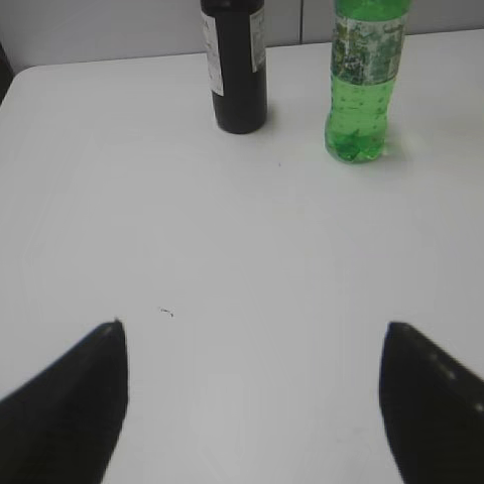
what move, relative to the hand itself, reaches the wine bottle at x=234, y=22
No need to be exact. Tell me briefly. Shift 0.01 meters to the left, 0.09 meters up and 0.37 meters forward.
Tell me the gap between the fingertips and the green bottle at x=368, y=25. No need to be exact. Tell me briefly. About 0.33 meters from the green bottle at x=368, y=25.
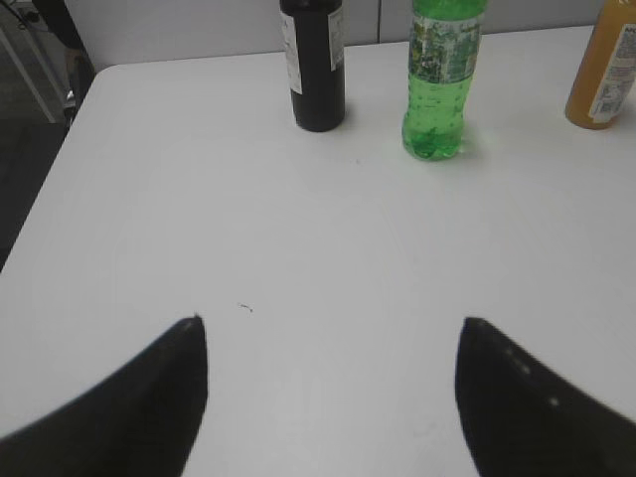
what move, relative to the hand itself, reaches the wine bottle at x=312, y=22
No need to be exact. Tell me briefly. Shift 0.01 meters to the left, 0.09 meters up and 0.37 meters forward.
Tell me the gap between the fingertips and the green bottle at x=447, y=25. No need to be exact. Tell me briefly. About 0.33 meters from the green bottle at x=447, y=25.
